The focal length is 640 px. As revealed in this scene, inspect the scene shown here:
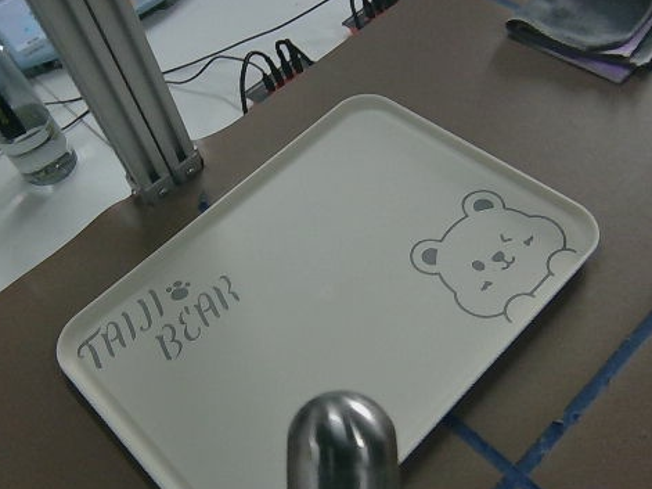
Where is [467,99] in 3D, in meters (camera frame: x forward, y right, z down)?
(0.625, 0.136, -0.140)

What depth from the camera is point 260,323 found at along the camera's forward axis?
51.0 centimetres

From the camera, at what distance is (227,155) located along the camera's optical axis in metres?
0.618

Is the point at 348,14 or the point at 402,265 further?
the point at 348,14

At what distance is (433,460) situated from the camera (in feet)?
1.437

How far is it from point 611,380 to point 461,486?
0.428 ft

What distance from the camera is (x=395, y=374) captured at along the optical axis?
0.473 m

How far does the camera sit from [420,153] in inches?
23.26

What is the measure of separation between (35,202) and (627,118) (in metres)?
0.636

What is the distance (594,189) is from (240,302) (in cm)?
31.0

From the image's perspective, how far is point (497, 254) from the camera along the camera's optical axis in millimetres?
522

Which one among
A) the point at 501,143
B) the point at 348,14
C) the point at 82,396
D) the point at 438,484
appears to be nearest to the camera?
the point at 438,484

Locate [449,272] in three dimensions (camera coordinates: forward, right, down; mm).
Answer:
(518, 98, 22)

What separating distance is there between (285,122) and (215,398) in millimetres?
286

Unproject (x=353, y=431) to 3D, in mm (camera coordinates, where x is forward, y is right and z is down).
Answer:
(142, 6, 41)

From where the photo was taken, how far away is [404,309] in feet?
1.649

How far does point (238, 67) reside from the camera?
0.844 m

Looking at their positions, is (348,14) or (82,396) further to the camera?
(348,14)

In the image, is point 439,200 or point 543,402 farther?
point 439,200

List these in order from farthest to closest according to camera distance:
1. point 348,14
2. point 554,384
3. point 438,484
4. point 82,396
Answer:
point 348,14, point 82,396, point 554,384, point 438,484

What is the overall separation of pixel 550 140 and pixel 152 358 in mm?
391

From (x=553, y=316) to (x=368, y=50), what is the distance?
0.346 meters

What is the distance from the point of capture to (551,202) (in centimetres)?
54.2
